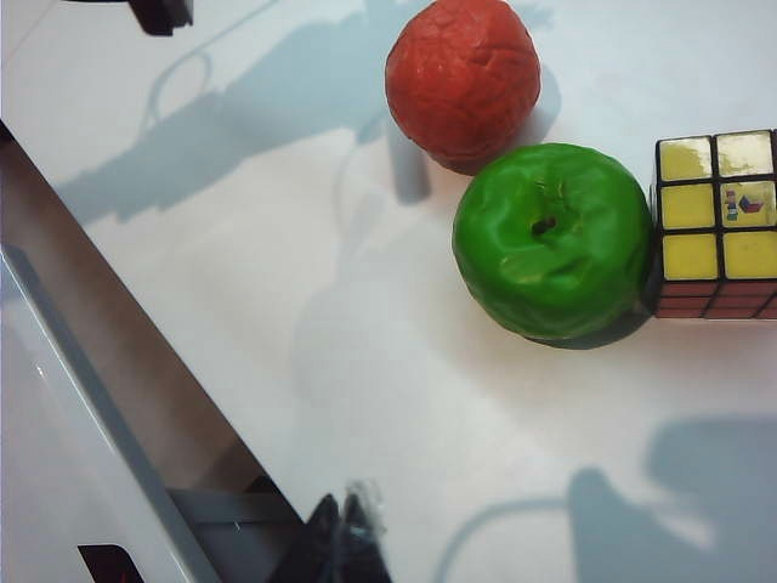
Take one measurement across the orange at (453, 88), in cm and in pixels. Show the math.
Actual size ~ 7.2 cm
Edge pixels: (401, 128), (528, 32)
Apparent size = sqrt((528 - 401)**2 + (128 - 32)**2) = 159 px
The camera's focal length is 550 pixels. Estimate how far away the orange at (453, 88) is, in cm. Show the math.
Distance from the camera = focal length * actual size / apparent size = 550 * 7.2 / 159 = 24.9 cm
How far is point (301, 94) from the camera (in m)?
0.357
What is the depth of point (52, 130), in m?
0.443
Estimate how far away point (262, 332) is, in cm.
32.1
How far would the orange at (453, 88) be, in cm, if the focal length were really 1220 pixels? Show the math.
Distance from the camera = focal length * actual size / apparent size = 1220 * 7.2 / 159 = 55.2 cm
